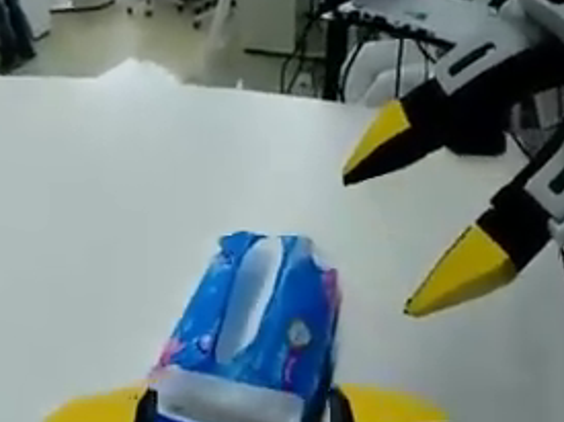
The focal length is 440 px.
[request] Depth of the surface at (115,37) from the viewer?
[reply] It's about 3.202 m away.
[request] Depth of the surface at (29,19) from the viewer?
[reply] It's about 3.162 m away.
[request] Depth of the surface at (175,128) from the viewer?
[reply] It's about 0.534 m away.
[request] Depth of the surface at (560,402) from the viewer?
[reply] It's about 0.256 m away.
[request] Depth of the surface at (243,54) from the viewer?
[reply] It's about 2.807 m away.
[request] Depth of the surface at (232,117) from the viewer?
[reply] It's about 0.555 m away.
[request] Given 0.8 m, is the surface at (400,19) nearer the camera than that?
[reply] Yes.
